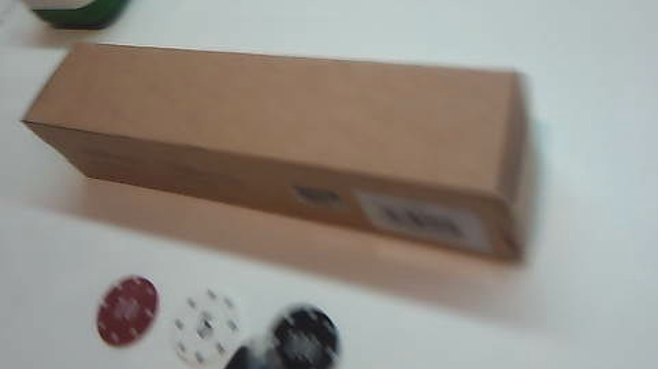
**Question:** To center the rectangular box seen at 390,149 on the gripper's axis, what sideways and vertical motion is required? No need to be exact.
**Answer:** right by 4 cm / down by 8 cm

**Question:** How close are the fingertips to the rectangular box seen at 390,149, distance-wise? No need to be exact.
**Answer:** 19 cm

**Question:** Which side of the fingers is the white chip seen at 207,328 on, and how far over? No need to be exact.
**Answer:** left by 5 cm

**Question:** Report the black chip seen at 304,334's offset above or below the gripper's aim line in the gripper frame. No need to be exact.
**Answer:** down by 18 cm

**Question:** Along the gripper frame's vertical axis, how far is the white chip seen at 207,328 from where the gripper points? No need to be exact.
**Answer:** down by 20 cm

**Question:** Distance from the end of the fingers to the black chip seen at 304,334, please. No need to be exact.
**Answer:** 23 cm

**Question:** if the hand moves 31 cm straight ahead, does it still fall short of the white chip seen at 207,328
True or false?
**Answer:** false

